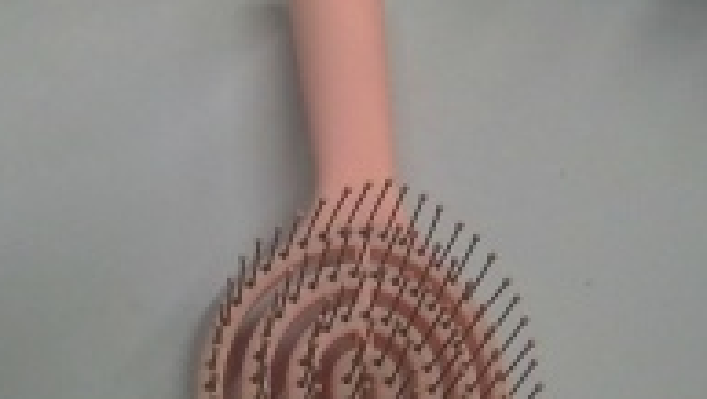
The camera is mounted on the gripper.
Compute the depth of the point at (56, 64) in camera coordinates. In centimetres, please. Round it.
~23cm
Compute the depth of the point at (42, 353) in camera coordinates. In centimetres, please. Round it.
~17cm
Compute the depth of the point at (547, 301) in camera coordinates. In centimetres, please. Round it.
~22cm
